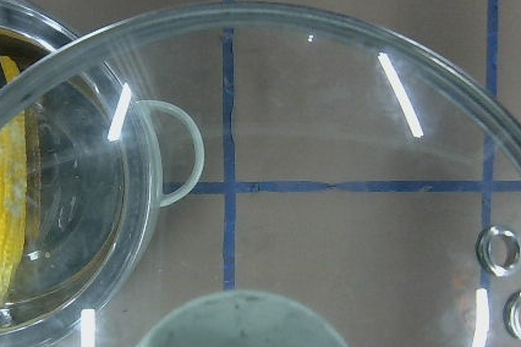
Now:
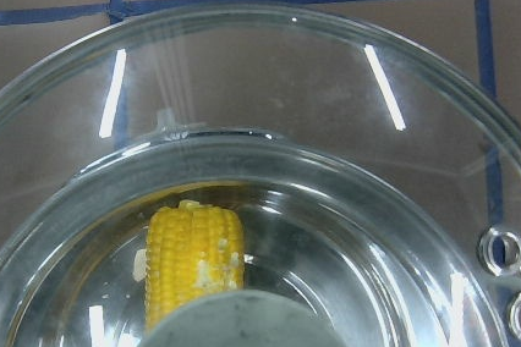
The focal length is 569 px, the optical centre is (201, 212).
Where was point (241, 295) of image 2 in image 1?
moved
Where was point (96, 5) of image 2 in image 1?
out of view
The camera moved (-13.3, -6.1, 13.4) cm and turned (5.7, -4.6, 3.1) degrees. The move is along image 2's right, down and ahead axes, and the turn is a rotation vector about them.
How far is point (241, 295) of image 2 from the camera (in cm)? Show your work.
Same point in image 1: it moved, so can't triangulate
Depth ≈ 16.0 cm
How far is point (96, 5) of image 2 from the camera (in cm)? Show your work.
Same point in image 1: out of view, so can't triangulate
Depth ≈ 37.7 cm
